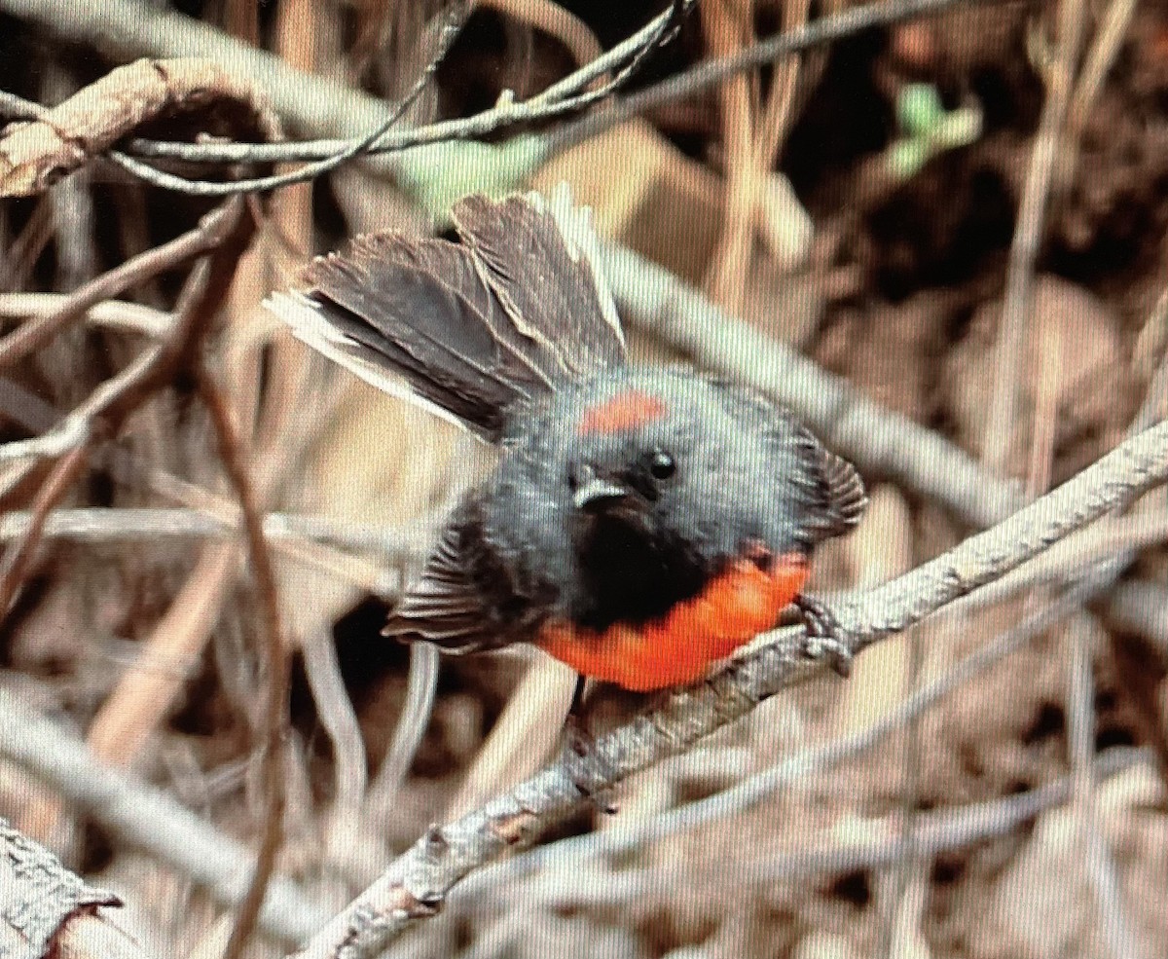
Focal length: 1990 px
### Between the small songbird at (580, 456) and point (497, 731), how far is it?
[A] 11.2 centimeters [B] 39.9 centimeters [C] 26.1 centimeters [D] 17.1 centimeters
A

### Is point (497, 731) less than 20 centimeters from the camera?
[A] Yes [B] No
B

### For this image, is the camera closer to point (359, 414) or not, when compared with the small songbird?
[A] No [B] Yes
A

